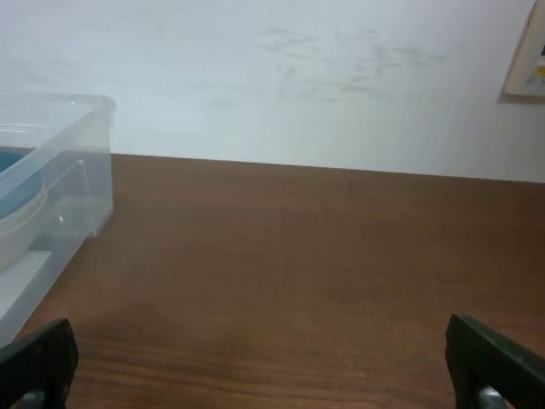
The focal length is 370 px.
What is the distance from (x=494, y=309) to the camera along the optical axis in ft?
1.18

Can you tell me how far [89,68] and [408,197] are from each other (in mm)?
524

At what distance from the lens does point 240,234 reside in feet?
1.44

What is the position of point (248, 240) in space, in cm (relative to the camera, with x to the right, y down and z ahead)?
(-2.9, 4.1, 42.7)

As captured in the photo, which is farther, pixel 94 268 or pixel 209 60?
pixel 209 60

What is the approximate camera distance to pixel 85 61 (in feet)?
1.80

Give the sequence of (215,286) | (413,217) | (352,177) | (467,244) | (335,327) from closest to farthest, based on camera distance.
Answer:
1. (335,327)
2. (215,286)
3. (467,244)
4. (413,217)
5. (352,177)

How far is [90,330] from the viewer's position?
29.9 cm

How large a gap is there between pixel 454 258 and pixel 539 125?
1.007 feet

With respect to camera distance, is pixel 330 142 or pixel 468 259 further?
pixel 330 142

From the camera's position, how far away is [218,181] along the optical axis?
1.822ft

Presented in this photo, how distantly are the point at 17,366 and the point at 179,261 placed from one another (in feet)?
1.04

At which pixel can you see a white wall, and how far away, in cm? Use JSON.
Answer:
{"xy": [291, 78], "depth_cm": 55.4}

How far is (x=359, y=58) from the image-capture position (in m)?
0.54

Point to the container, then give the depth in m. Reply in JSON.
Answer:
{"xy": [63, 170], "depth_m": 0.319}

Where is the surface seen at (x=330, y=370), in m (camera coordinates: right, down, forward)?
(0.045, 0.128, 0.287)

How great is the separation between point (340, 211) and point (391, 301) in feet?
0.55

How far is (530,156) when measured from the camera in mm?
603

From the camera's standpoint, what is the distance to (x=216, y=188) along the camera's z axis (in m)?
0.54
